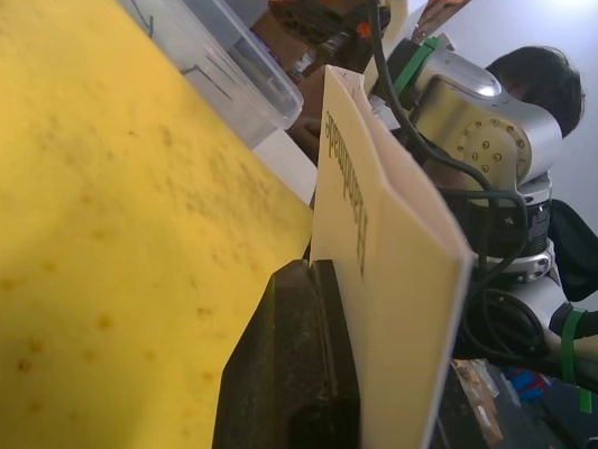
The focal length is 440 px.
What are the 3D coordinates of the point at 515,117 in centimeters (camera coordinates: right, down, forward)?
(14.5, -7.2, 30.3)

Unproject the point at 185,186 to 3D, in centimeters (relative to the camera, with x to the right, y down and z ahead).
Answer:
(-7.3, -2.4, 28.9)

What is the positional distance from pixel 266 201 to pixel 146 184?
136mm

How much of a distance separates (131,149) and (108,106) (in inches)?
1.35

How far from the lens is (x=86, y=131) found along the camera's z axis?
0.793ft

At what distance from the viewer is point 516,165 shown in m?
0.31

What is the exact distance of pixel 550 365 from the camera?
1.126ft

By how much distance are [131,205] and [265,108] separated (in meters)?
0.20

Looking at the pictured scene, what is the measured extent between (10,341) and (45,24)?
21.9 centimetres

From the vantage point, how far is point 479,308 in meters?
0.35

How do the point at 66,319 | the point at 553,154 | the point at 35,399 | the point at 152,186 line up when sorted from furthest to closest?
the point at 553,154
the point at 152,186
the point at 66,319
the point at 35,399

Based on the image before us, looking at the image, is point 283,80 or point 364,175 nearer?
point 364,175

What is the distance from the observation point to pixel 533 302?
35.3cm

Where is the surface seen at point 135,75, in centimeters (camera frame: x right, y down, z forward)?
(-12.0, -10.9, 32.6)

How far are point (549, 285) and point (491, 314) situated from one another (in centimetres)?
5.2

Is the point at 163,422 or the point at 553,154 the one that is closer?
the point at 163,422

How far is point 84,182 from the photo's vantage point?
0.711 ft

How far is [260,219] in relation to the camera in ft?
1.14

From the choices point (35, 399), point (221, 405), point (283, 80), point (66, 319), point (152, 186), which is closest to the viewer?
point (221, 405)

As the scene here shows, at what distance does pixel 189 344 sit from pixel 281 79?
368mm

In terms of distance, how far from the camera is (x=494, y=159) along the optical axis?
310mm

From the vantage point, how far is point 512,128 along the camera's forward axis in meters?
0.30

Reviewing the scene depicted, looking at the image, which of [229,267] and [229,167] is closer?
[229,267]
